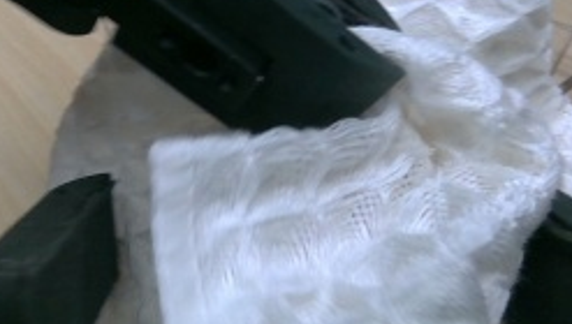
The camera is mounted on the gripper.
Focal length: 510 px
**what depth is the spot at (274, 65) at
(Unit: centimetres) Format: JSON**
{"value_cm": 7.2}

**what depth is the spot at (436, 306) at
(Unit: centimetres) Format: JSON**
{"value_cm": 7.0}

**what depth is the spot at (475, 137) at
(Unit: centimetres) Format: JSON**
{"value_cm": 8.2}

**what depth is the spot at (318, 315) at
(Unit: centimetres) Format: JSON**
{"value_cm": 6.9}

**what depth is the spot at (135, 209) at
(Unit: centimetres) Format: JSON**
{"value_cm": 8.9}

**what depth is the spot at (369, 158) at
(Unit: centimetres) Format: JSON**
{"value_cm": 7.7}

